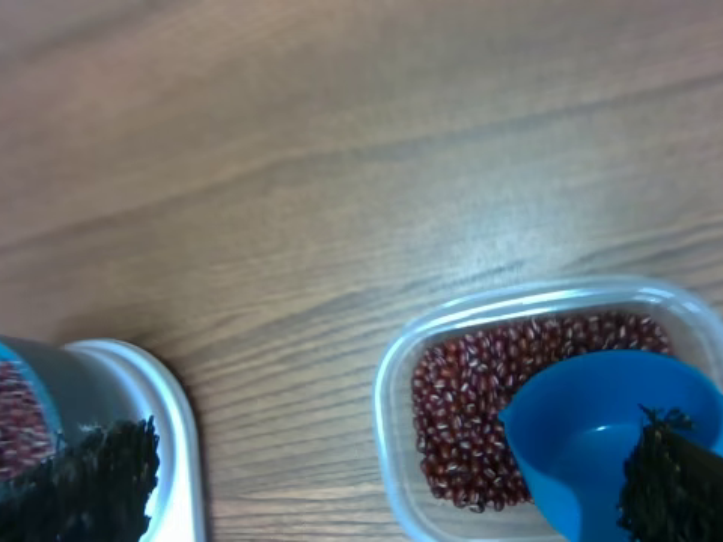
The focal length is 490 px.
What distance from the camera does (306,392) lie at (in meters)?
0.32

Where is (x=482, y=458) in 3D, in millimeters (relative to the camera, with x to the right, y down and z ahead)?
(63, 96, 247)

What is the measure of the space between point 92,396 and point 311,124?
0.21 m

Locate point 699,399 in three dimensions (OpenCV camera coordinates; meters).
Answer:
(0.134, 0.051, 0.182)

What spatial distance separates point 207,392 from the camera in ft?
1.12

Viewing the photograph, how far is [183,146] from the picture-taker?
0.37m

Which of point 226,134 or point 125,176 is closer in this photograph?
point 226,134

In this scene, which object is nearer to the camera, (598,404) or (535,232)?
(598,404)

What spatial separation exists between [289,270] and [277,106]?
0.12 meters

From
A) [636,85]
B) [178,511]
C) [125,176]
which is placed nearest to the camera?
[636,85]

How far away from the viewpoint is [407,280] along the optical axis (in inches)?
12.03

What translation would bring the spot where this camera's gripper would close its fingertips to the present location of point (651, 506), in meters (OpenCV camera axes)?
(0.046, 0.009, -0.009)

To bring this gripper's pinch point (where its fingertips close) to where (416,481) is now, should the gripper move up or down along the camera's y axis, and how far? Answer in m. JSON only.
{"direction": "down", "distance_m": 0.068}

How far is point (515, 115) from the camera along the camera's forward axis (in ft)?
0.97

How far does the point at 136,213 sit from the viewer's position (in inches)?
14.85

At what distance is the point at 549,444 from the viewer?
225 mm

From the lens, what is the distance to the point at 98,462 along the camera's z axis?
3.12 inches

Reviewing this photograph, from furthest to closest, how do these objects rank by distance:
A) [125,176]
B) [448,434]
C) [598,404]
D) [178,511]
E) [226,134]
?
[125,176]
[226,134]
[178,511]
[448,434]
[598,404]

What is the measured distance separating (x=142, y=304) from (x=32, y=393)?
0.08 m

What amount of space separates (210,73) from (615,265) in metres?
0.31

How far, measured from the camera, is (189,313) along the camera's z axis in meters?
0.35

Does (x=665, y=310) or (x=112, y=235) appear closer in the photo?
(x=665, y=310)

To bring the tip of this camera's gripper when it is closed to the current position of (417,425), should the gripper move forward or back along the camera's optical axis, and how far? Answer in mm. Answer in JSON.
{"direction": "forward", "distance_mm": 156}

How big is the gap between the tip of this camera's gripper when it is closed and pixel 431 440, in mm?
167

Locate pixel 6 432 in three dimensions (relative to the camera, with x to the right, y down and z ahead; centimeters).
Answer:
(-22.2, 10.2, 32.2)

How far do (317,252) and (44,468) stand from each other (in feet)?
0.85

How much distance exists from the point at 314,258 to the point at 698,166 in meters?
0.24
